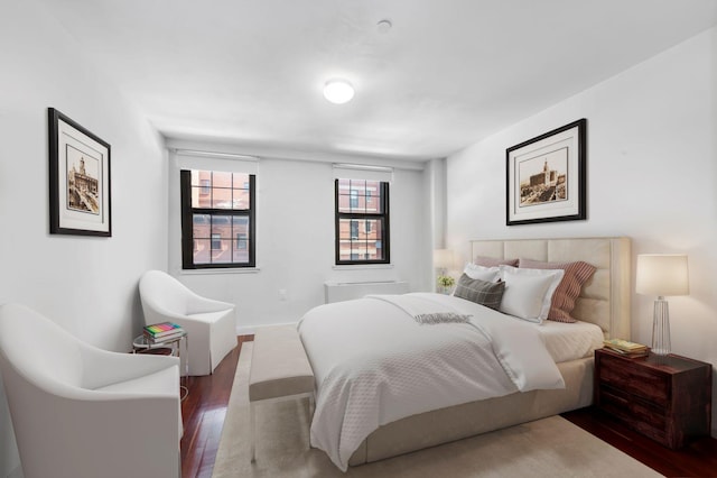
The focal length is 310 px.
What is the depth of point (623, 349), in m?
2.10
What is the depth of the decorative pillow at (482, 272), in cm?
296.7
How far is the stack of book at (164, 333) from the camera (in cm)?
245.7
